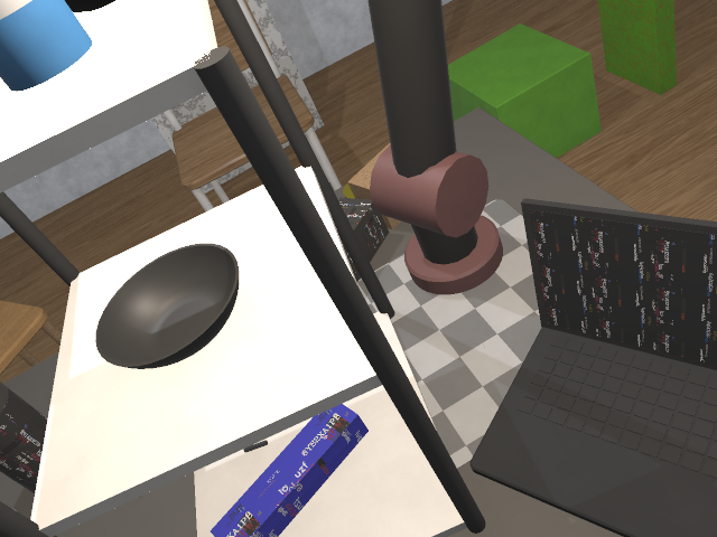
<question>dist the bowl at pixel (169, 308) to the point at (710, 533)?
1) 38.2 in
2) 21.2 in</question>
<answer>2)</answer>
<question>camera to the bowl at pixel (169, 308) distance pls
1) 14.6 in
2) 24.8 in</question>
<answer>2)</answer>
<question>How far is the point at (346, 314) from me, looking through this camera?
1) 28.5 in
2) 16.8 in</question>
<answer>2)</answer>
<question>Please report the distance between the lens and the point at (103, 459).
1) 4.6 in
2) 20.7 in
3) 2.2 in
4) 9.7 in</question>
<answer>2)</answer>
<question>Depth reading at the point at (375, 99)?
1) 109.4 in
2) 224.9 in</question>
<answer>1)</answer>
